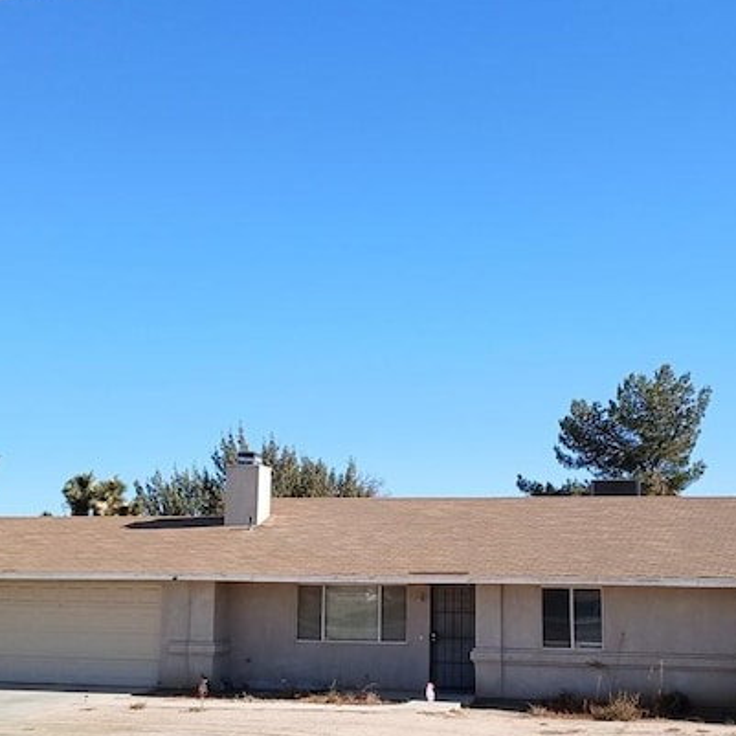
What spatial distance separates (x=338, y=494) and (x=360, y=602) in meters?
27.1

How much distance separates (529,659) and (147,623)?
8.42 m

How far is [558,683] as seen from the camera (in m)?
22.3

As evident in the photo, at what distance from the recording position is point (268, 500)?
93.9 ft

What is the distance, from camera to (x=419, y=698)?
887 inches

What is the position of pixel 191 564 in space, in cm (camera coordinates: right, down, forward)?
(-375, 419, 2427)

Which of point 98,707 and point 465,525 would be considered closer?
point 98,707

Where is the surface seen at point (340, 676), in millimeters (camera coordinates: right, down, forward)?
(-582, 6522, 23884)

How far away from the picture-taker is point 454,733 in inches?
698

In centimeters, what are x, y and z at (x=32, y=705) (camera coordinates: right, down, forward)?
(-639, 644, 2164)

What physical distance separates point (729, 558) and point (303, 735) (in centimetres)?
948

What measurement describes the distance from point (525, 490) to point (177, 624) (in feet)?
112

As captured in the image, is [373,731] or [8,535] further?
[8,535]

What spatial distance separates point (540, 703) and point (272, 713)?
5181mm

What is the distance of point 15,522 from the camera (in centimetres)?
2997

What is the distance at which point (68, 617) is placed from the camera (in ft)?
83.8

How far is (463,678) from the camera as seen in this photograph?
23.7m

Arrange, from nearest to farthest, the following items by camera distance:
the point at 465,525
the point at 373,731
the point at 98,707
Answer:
the point at 373,731 < the point at 98,707 < the point at 465,525

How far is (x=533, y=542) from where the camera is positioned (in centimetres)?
2441

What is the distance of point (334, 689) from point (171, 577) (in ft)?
13.5

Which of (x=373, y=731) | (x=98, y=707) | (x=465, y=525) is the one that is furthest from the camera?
(x=465, y=525)

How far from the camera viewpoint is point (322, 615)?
2432 centimetres

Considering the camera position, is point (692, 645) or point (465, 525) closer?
point (692, 645)
